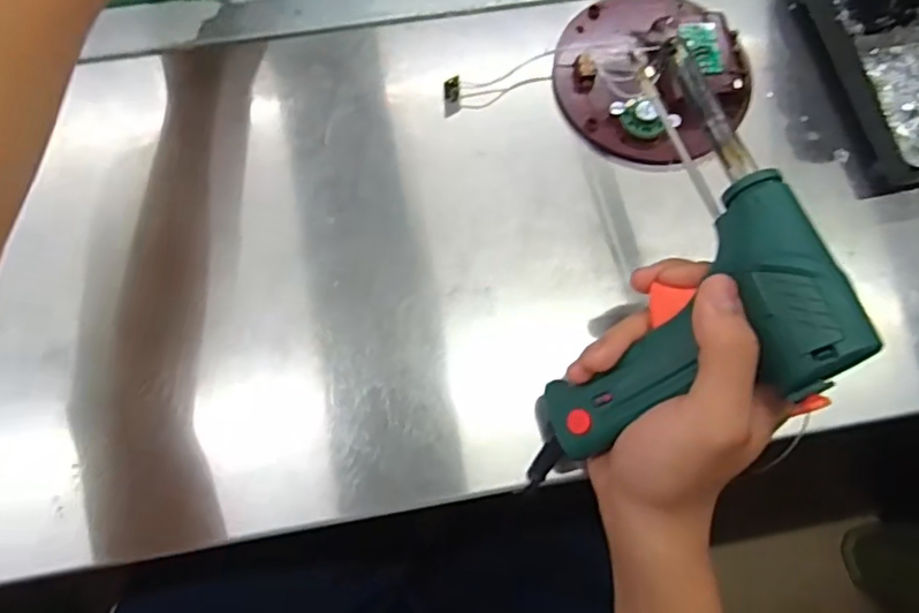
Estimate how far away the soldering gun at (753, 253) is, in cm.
29.7
